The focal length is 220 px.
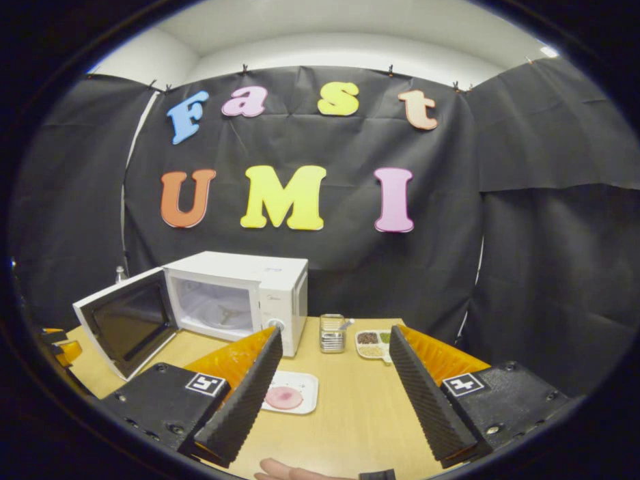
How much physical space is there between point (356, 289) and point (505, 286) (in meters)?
0.655

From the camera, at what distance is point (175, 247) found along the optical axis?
86.5 centimetres

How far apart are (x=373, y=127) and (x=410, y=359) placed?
98.2 centimetres

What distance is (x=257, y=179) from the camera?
863 mm

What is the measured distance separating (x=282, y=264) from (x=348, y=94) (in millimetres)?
903

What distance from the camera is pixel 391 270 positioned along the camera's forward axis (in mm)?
873

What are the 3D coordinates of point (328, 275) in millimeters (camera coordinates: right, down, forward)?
(32, 161, 870)

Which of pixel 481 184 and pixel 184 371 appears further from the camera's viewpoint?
pixel 481 184

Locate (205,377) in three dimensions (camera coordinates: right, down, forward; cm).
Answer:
(-5.1, 6.8, 6.8)

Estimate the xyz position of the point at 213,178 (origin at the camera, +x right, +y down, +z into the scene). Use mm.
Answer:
(-472, -309, 857)

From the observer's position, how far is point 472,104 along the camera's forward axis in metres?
0.721

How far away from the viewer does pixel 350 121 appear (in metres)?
0.828

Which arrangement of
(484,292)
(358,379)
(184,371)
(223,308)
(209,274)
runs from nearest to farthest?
(184,371) → (358,379) → (209,274) → (223,308) → (484,292)

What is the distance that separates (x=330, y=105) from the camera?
819 millimetres

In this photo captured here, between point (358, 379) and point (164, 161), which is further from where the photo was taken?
point (164, 161)

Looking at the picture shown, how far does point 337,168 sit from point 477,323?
3.399 feet

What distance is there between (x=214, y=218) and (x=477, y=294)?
1259 mm

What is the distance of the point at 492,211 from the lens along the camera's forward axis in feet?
2.449

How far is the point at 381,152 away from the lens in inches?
32.87

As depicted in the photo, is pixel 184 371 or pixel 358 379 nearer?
pixel 184 371

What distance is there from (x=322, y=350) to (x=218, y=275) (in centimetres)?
36.6

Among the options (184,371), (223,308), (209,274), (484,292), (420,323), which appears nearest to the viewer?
(184,371)

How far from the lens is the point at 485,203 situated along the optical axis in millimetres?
788
